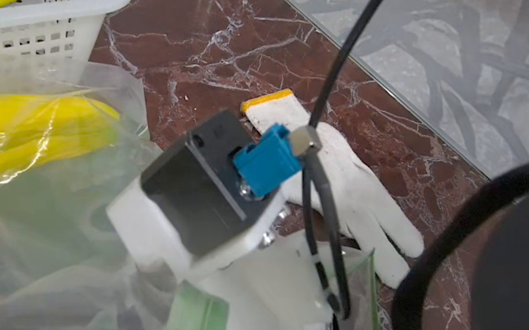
### Please tell me the depth of the spot at (188, 254) as seen from the camera. (in centimetres) Roughly is fine. Number only.
12

### Please tell me the depth of the spot at (105, 123) as seen from the camera. (in centimetres) Roughly is fine. Number only.
28

### Please tell me the depth of the spot at (431, 54) as seen from the camera. (in centimetres) Roughly is fine. Number only.
56

### Please tell me the depth of the spot at (134, 204) as seen from the camera. (in centimetres) Roughly is fine. Number only.
12

### Please tell me the depth of the spot at (456, 61) as seen from the camera. (in centimetres) Roughly is fine. Number only.
55

